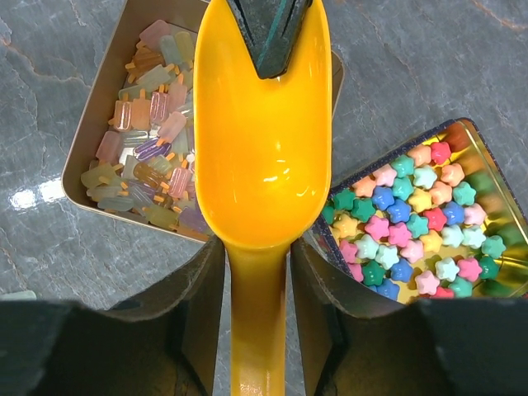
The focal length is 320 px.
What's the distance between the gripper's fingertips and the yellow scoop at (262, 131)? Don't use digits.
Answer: five centimetres
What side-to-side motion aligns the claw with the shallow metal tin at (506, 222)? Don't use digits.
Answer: twenty-four centimetres to the right
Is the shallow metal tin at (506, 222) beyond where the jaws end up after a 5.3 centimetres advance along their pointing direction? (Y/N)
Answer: Y
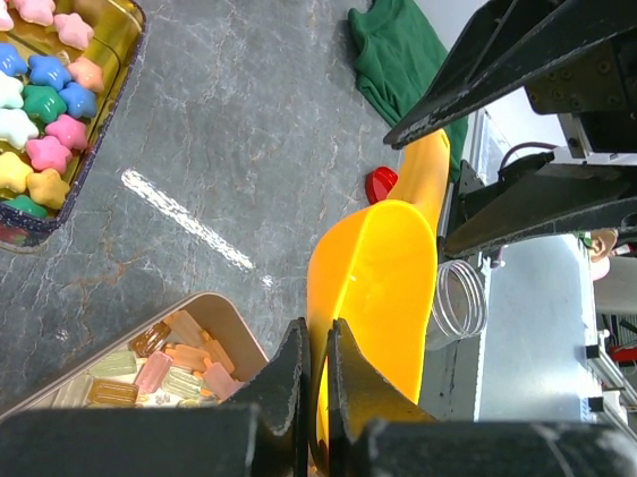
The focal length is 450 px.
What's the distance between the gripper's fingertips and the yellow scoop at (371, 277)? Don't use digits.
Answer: six centimetres
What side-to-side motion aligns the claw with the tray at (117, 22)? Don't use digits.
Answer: fourteen centimetres to the left
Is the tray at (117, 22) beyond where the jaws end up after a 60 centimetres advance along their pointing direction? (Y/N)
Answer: N
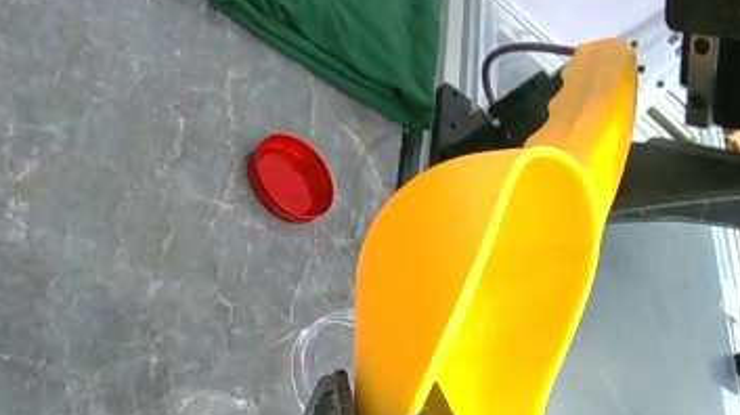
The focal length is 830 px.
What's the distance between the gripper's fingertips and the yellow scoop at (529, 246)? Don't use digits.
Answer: five centimetres
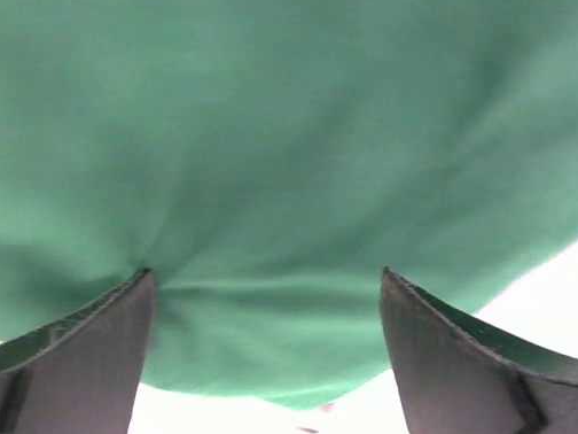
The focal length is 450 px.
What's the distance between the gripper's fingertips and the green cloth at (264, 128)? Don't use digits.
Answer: six centimetres
